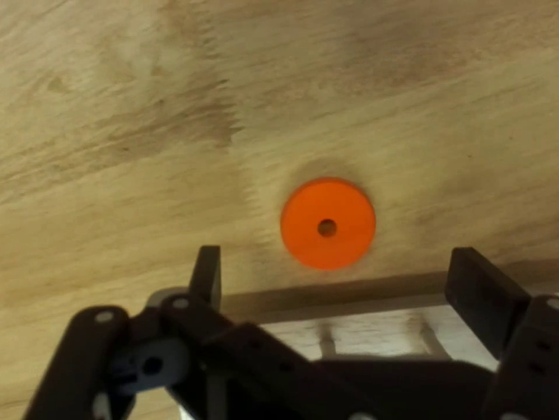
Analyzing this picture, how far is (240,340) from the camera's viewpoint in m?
0.09

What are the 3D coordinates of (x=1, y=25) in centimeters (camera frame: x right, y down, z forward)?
(-10.8, -7.2, 16.1)

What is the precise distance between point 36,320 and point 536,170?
0.727 feet

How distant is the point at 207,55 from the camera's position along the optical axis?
16.4 centimetres

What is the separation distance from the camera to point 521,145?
17.2 cm

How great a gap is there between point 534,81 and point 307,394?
0.15m

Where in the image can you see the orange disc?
[307,225]

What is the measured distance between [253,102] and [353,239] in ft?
0.22

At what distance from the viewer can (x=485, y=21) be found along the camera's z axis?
0.16 meters

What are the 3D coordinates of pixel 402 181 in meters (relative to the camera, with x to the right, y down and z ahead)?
(0.049, -0.011, 0.175)

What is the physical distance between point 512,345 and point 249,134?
0.376ft

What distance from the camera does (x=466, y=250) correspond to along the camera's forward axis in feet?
0.51

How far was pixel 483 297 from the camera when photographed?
0.460ft

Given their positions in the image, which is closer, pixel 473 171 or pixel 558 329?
pixel 558 329

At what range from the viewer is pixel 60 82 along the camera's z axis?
16.5 centimetres

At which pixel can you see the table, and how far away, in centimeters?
(54, 234), 17.9 centimeters

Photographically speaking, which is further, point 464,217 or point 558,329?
point 464,217

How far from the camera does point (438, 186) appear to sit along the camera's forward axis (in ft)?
0.58
